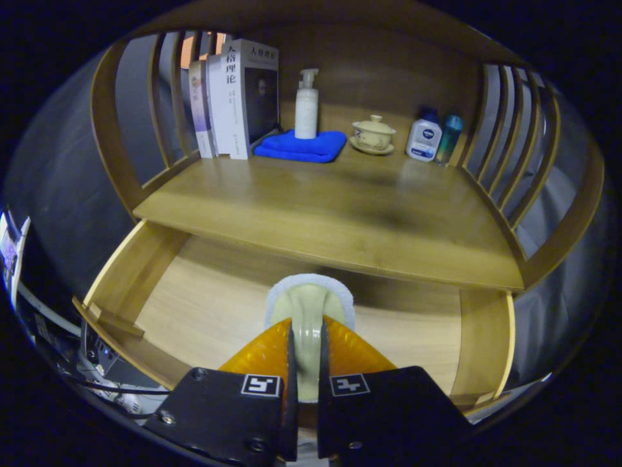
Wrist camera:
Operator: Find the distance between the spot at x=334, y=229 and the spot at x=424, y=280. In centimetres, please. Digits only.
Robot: 10.5
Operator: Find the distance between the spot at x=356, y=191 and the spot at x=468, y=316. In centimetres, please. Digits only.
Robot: 26.3
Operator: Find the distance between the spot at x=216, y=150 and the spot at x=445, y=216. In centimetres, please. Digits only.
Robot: 38.9
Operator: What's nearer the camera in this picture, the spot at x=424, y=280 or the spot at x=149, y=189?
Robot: spot at x=424, y=280
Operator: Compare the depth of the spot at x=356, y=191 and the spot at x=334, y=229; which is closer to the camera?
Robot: spot at x=334, y=229
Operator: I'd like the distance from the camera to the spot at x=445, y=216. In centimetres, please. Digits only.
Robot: 23.5
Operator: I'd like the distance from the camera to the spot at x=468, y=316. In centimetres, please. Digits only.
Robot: 22.0
